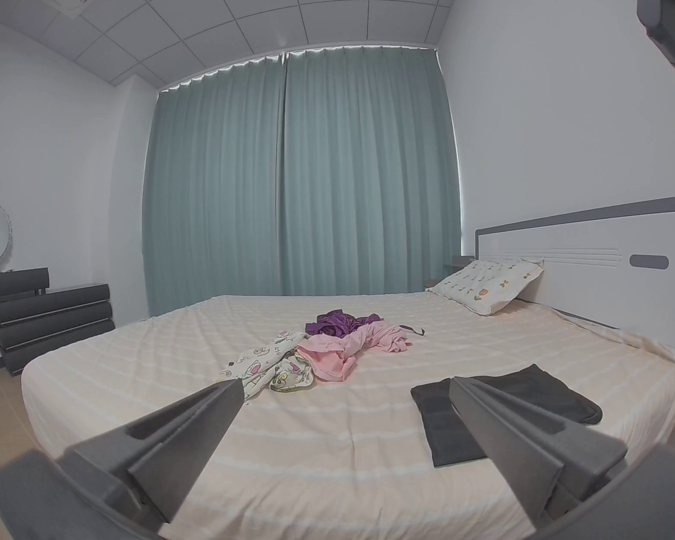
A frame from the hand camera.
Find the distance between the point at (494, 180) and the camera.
I'd estimate 1.255 m.

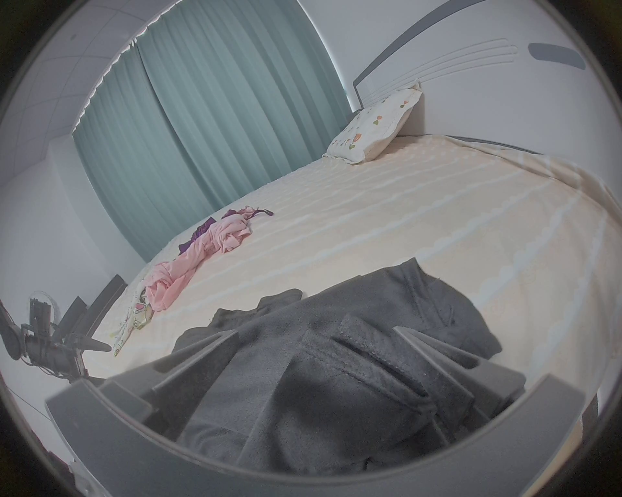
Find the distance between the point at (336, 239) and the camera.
I'd estimate 0.266 m.

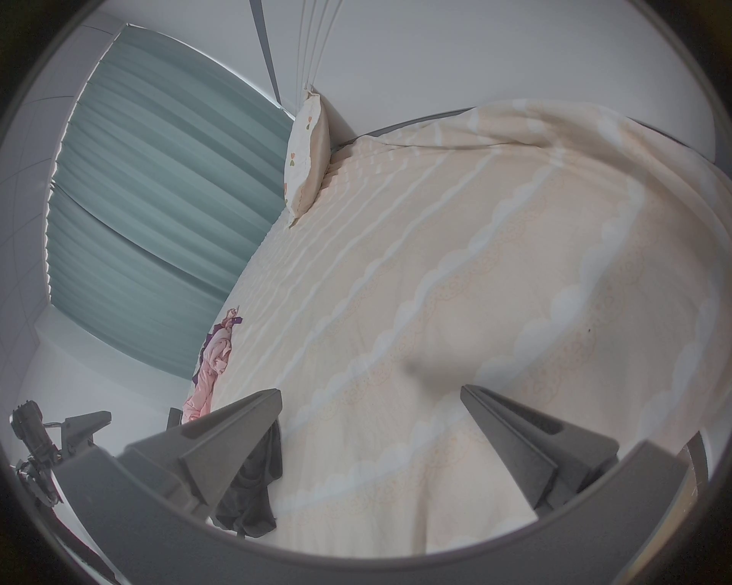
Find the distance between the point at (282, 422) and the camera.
I'd estimate 0.199 m.

